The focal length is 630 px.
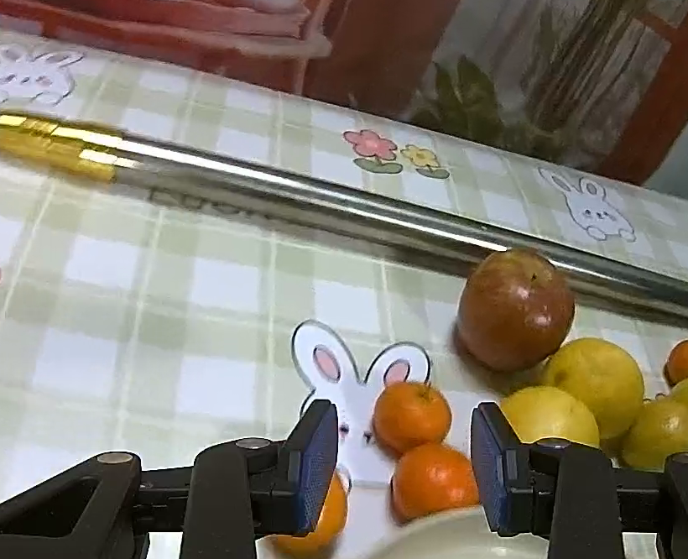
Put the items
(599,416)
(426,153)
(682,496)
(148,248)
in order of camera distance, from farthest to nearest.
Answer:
(426,153) > (148,248) > (599,416) > (682,496)

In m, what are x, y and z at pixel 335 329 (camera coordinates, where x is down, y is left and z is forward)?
(0.026, 0.005, 0.323)

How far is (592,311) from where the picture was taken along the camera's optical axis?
40.2cm

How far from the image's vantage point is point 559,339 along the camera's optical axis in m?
0.31

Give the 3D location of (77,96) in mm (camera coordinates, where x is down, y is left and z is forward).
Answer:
(-121, 182, 383)

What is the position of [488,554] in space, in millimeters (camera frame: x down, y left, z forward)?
(118, -60, 245)

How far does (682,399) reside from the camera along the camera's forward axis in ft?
1.06

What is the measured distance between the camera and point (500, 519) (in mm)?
105

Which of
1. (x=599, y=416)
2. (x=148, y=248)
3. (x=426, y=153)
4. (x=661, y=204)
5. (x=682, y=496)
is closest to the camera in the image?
(x=682, y=496)

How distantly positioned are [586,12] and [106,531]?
2.316 ft

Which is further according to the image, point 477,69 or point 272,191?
point 477,69

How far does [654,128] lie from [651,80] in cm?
8.0

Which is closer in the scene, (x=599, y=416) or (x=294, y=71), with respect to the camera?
(x=599, y=416)

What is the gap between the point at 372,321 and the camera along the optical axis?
0.34 m

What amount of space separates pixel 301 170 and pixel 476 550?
259mm

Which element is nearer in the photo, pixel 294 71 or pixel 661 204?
pixel 661 204

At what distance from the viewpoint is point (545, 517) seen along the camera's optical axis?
0.328 feet

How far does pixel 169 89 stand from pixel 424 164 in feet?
0.65

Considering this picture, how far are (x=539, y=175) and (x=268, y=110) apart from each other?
0.24m

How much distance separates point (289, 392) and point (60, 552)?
22.2cm

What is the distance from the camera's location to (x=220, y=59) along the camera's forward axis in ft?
2.03

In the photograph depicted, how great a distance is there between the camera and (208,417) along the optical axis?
10.44 inches

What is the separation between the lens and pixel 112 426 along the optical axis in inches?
9.67
